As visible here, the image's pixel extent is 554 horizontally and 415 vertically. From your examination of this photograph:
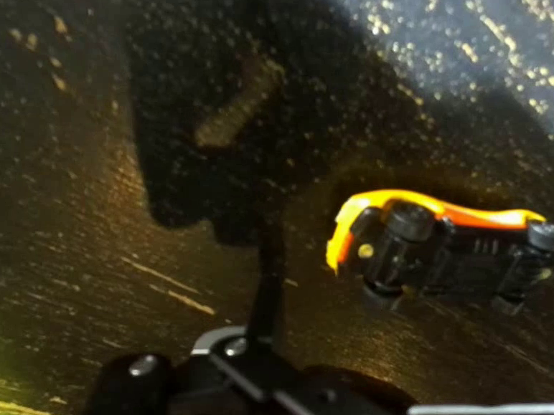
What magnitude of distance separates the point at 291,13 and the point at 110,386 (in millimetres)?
89

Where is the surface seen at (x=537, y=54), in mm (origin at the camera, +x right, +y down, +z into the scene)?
(68, -40, 133)

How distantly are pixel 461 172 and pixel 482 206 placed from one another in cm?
1.6

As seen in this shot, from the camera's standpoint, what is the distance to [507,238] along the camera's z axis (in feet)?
0.48

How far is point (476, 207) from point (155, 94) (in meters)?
0.10

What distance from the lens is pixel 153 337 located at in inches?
6.85

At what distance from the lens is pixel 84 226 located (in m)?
0.15

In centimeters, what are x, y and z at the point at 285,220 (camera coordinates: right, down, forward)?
(0.3, 0.4, 15.4)

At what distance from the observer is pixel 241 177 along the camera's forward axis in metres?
0.14

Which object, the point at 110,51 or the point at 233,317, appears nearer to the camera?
the point at 110,51

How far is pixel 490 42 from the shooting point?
13.0 centimetres

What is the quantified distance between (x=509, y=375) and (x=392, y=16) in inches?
6.19

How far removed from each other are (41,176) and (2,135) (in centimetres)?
1.3

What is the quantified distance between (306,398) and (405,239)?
62 millimetres

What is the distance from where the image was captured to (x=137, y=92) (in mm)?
130

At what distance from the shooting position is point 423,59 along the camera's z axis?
13.1 centimetres

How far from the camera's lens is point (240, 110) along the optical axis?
0.14 metres

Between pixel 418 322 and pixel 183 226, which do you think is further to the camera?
pixel 418 322

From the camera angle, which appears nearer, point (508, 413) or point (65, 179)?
point (508, 413)

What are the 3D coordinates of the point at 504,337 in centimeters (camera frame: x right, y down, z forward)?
(8.8, 5.0, 19.4)

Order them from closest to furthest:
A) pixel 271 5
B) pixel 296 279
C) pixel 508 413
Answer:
pixel 508 413
pixel 271 5
pixel 296 279

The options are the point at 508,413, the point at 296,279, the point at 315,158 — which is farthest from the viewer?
the point at 296,279

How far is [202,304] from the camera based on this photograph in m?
0.17
